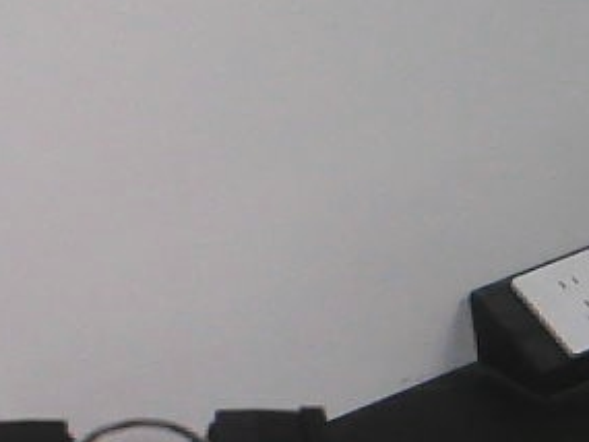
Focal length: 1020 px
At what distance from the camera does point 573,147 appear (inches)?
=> around 37.0 inches
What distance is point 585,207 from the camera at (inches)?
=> around 37.9 inches
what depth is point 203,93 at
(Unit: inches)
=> around 30.4 inches
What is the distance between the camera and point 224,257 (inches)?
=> around 32.0 inches
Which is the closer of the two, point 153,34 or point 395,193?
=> point 153,34
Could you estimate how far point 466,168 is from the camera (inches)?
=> around 35.2 inches
